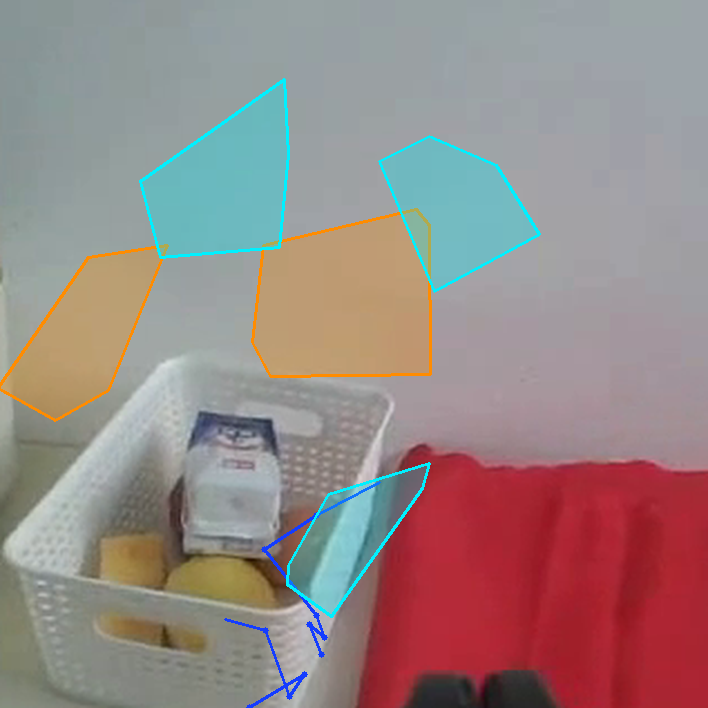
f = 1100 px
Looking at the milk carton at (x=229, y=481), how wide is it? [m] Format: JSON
{"value_m": 0.054}

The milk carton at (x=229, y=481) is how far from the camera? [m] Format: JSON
{"value_m": 0.568}

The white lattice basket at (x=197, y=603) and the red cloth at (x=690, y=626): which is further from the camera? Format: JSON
{"value": "red cloth"}

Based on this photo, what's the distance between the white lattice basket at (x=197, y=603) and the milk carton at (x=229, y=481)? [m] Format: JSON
{"value_m": 0.088}

